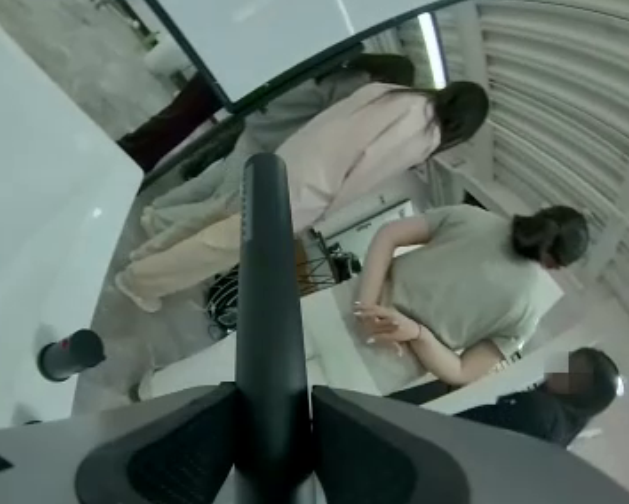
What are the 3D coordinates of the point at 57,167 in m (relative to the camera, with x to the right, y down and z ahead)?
(-0.440, -0.153, 0.329)

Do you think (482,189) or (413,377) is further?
(482,189)

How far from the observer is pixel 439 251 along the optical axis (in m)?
0.635

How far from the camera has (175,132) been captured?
47.28 inches

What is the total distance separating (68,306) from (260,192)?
13.16 inches

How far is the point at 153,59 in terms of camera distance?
2.138 metres

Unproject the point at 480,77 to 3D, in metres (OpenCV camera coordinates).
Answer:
(1.613, -1.629, 2.129)

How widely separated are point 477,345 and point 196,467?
26.84 inches

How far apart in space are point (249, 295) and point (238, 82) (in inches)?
21.15

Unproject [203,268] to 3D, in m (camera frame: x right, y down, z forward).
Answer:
(-0.402, 0.062, 0.916)

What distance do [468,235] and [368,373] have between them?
407 millimetres

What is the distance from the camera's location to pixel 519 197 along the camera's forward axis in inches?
104.82

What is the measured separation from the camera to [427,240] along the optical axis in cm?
69.3

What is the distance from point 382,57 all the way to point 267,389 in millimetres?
1349

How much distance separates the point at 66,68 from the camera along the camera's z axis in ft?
3.540

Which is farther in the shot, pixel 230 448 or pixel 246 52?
pixel 246 52

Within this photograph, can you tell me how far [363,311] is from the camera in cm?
60.1

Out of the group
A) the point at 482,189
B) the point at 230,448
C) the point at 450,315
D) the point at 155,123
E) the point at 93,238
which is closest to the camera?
the point at 230,448

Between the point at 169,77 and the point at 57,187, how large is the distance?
10.142 feet

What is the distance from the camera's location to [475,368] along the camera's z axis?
0.569 metres

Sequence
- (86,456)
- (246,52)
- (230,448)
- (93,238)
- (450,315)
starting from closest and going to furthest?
(86,456), (230,448), (93,238), (246,52), (450,315)

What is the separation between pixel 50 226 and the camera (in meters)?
0.279

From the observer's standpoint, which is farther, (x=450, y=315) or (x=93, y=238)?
(x=450, y=315)
